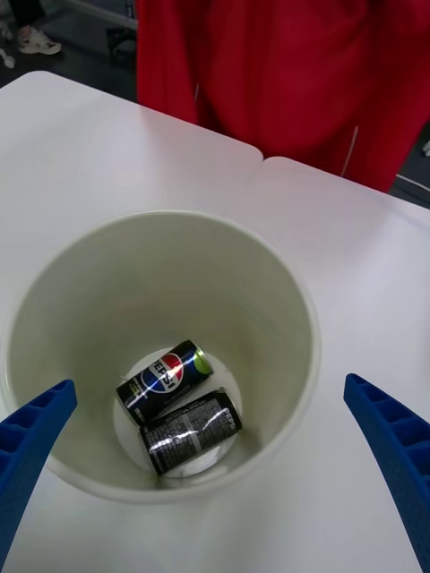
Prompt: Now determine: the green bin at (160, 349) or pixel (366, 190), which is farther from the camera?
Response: pixel (366, 190)

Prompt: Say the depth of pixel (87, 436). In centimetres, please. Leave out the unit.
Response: 29.9

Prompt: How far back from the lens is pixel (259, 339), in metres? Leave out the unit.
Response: 0.342

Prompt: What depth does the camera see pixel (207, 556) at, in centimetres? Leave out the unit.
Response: 34.7

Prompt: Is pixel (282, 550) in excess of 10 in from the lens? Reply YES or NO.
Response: YES

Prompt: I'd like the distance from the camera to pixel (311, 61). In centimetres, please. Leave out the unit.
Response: 55.3

